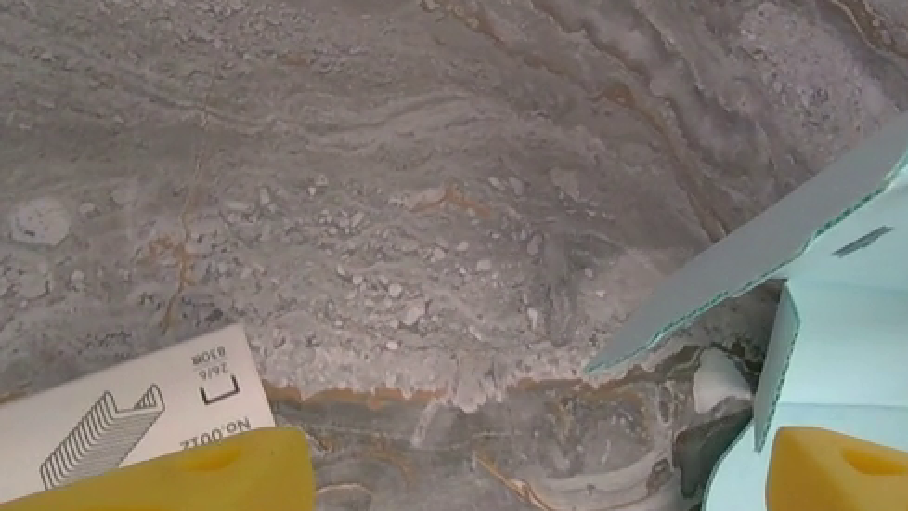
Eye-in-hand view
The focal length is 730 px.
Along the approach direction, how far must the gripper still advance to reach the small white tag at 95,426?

3.4 centimeters

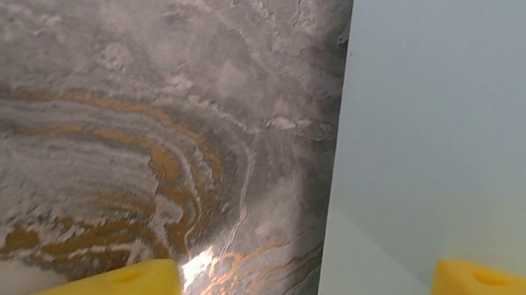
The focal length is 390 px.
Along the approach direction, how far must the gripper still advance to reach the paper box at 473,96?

2.1 centimeters

